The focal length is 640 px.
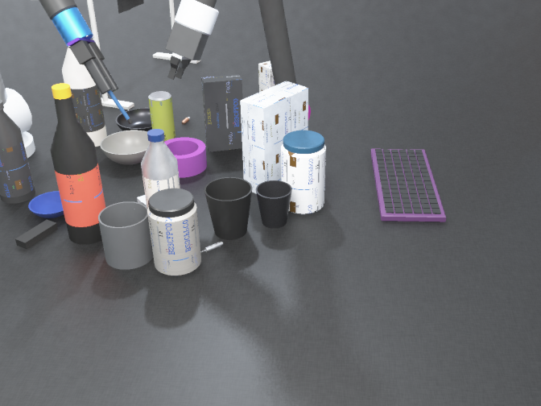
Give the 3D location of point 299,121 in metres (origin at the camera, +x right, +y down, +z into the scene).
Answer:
(0.063, -0.175, 1.373)

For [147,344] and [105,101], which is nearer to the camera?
[147,344]

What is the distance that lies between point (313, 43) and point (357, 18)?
15.04 inches

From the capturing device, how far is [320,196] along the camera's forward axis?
130.1 centimetres

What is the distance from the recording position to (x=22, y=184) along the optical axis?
53.42 inches

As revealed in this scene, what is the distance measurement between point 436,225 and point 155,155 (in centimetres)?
56.4

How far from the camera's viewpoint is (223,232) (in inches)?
48.45

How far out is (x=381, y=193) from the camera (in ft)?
4.438

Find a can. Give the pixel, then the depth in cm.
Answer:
(162, 113), 151.7 cm

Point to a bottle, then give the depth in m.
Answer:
(76,171), 1.157 m

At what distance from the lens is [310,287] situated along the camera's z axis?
43.85 inches

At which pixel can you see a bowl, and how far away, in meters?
(125, 146), 1.561 meters

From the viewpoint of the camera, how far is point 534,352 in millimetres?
967

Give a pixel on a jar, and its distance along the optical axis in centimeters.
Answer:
[174,231], 109.2 centimeters

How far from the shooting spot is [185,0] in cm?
120.8

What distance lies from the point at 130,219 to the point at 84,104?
0.448 meters

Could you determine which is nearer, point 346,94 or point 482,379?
point 482,379

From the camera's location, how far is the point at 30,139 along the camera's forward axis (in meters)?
1.550

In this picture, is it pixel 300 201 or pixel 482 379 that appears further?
pixel 300 201

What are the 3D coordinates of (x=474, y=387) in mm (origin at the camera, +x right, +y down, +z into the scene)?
(294, 266, 910)

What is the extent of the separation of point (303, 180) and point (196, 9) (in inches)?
15.01
